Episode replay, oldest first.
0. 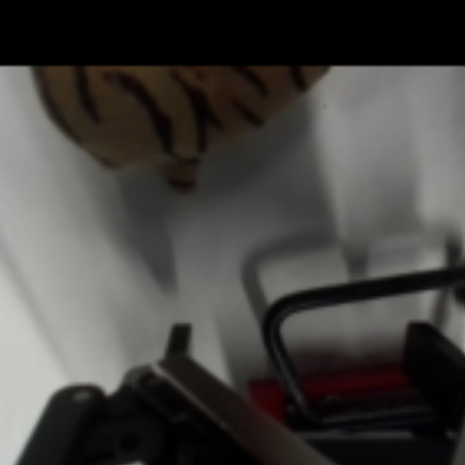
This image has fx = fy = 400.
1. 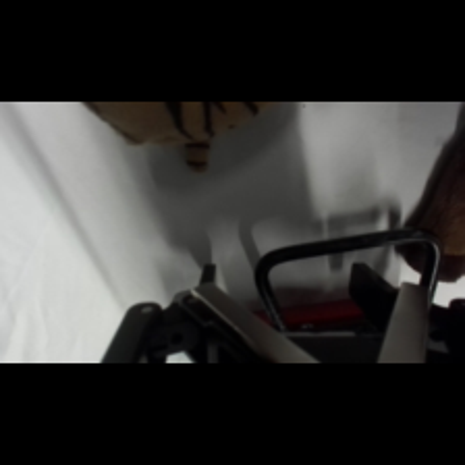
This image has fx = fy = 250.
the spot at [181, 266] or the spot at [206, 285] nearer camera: the spot at [206, 285]
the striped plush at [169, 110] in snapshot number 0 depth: 10.5 centimetres
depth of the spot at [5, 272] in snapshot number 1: 16.8 centimetres
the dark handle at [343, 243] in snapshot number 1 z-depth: 13.8 centimetres
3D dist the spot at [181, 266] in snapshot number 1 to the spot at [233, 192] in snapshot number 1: 6.3 centimetres
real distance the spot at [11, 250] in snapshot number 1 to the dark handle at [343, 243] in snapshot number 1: 20.5 centimetres
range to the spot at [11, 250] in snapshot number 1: 16.2 centimetres
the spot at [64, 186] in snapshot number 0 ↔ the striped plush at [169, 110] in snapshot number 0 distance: 8.9 centimetres
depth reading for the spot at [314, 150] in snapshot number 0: 17.7 centimetres
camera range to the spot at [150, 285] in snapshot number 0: 19.1 centimetres
